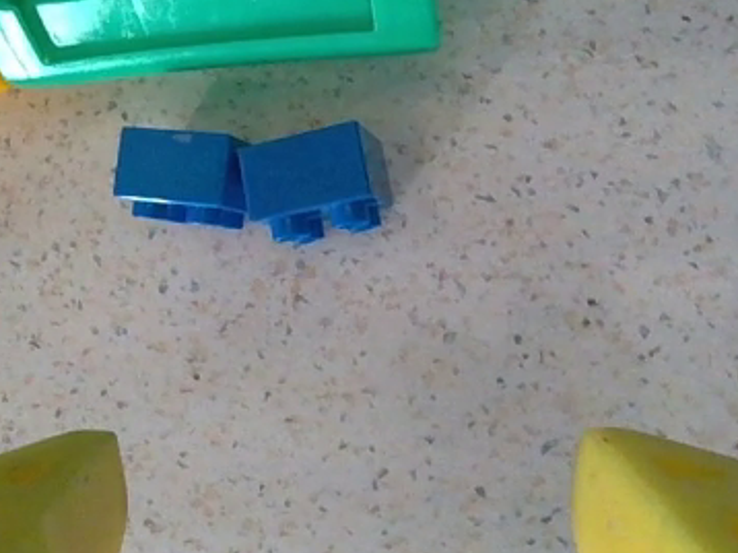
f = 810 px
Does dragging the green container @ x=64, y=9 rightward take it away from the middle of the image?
no

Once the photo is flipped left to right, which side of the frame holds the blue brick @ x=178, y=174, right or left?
right

